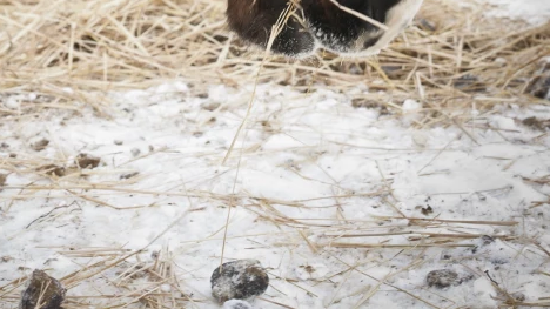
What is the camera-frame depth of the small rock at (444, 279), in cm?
327.4
